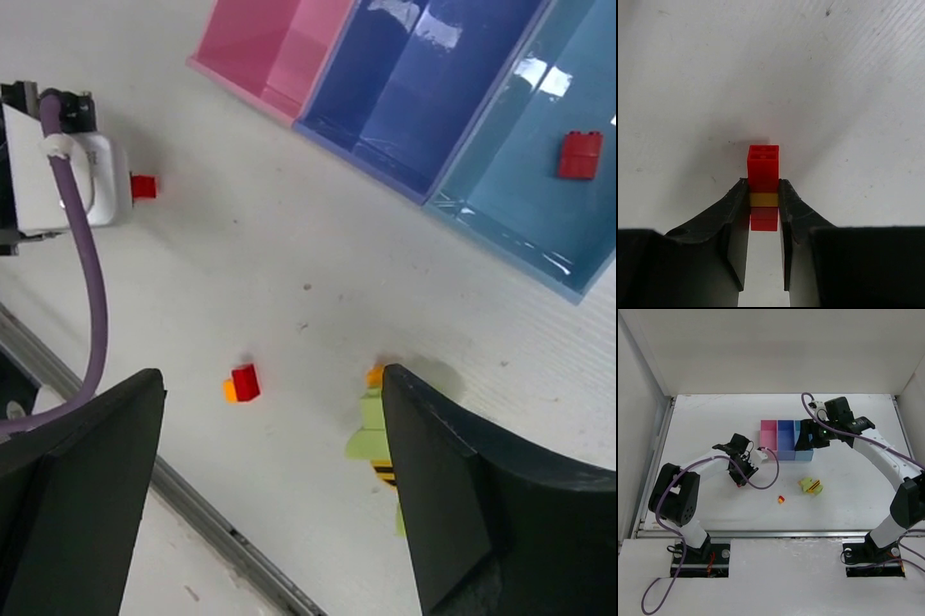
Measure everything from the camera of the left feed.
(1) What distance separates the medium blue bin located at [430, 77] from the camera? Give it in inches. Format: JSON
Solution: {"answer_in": 11.0}
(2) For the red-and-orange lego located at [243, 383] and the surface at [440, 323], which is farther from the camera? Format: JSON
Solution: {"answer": "red-and-orange lego located at [243, 383]"}
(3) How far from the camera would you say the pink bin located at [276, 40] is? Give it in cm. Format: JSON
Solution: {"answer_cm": 30.6}
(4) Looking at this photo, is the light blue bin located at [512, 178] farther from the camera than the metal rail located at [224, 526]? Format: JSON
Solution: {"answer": false}
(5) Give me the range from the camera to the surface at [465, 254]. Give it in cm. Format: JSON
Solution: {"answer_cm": 28.9}
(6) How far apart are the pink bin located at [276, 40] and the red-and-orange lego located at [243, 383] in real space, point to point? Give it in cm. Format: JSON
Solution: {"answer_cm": 22.4}
